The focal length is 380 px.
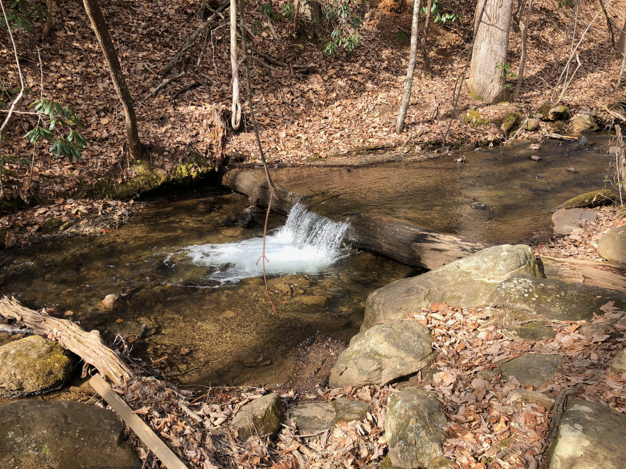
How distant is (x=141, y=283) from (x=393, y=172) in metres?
5.78

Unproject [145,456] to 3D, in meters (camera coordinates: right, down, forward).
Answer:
(-1.19, 1.58, 2.70)

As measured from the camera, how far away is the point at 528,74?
13805 millimetres

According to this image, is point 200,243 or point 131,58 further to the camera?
point 131,58

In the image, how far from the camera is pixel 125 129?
27.6ft

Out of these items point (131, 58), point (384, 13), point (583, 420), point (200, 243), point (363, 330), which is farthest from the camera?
point (384, 13)

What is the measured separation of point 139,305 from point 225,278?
49.4 inches

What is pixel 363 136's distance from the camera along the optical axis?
33.9 ft

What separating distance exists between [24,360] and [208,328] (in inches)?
70.6

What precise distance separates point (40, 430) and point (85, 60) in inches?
380

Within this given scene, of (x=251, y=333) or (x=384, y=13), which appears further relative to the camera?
(x=384, y=13)

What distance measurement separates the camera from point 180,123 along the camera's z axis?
917cm

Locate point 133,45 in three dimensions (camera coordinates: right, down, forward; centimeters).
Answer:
(-490, -519, 1039)

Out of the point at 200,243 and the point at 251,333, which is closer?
the point at 251,333

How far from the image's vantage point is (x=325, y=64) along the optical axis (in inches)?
493

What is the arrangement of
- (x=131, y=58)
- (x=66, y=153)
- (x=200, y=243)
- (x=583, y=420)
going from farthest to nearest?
(x=131, y=58), (x=200, y=243), (x=66, y=153), (x=583, y=420)

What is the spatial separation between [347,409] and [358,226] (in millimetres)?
3431

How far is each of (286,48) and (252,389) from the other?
460 inches

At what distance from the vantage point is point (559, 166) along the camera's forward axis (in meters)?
8.79

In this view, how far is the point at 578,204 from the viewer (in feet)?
20.6

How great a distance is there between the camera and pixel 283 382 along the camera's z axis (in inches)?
148

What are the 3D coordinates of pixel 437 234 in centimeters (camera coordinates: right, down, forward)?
(180, 0, 546)

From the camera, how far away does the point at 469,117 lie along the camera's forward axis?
1086cm
